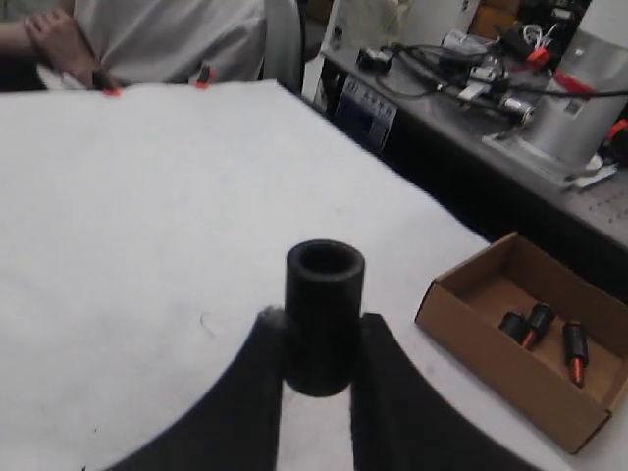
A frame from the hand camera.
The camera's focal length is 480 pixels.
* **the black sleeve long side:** 4 centimeters
